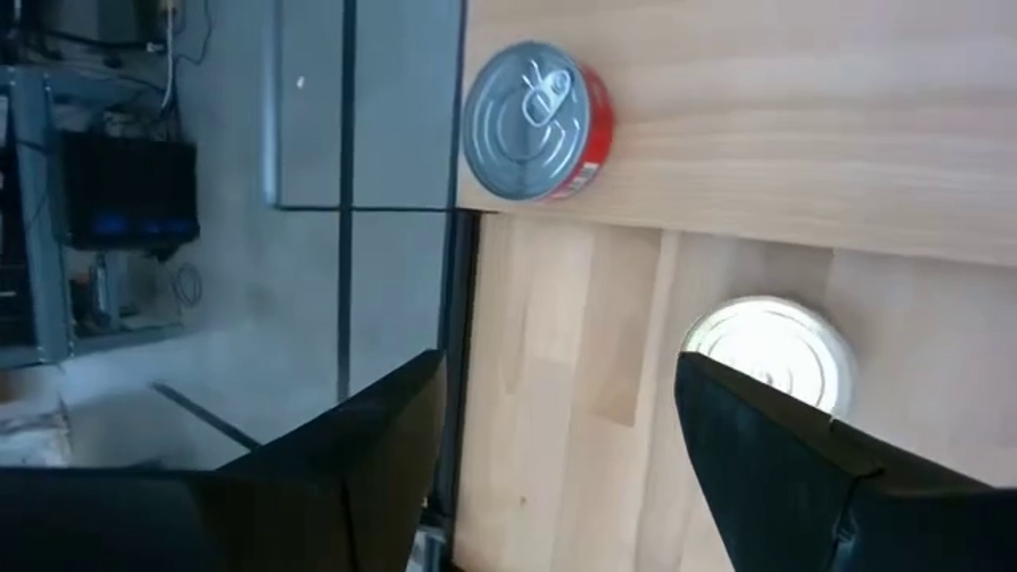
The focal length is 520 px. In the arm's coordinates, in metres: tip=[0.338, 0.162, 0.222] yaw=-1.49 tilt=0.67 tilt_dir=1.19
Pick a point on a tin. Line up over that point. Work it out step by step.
Tin: at (768, 350)
Spot straight below the gripper: (749, 306)
Offset right in the image ≈ 0.009 m
Offset up in the image ≈ -0.022 m
Image right, in the arm's axes = (cos(yaw), sin(yaw)) = (cos(-1.49), sin(-1.49)) = (0.081, -0.997)
Image up, in the arm's axes = (-sin(yaw), cos(yaw)) = (0.997, 0.081)
Move = offset right × image right + offset up × image up = 0.009 × (0.081, -0.997) + (-0.022) × (0.997, 0.081) = (-0.021, -0.011) m
New position = tip + move = (0.338, 0.162) + (-0.021, -0.011) = (0.317, 0.151) m
Length of the move = √((-0.021)² + (-0.011)²) = 0.024 m
Already lined up (within 0.02 m)? 0.024 ≥ 0.02, so no
